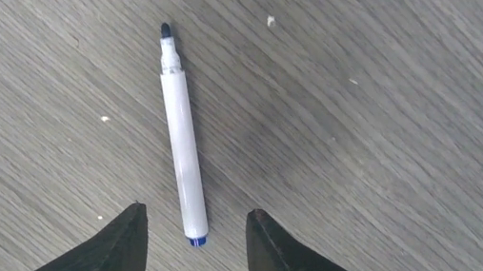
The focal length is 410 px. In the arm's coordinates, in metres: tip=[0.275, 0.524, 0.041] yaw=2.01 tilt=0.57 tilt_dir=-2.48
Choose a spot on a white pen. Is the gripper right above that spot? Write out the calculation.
White pen: at (173, 78)
Where the gripper would land: (201, 200)
Offset right in the picture: about -0.010 m
Offset up in the picture: about 0.048 m
Picture right, in the arm's axes = (cos(yaw), sin(yaw)) = (cos(2.01), sin(2.01)) = (-0.425, 0.905)
Picture up, in the arm's axes = (-sin(yaw), cos(yaw)) = (-0.905, -0.425)
Move = offset right * picture right + offset up * picture up = -0.010 * (-0.425, 0.905) + 0.048 * (-0.905, -0.425) = (-0.039, -0.029) m
New position = tip + move = (0.275, 0.524) + (-0.039, -0.029) = (0.236, 0.495) m
Length of the move = sqrt((-0.039)^2 + (-0.029)^2) = 0.049 m
Lined up (within 0.02 m)? 0.049 >= 0.02, so no
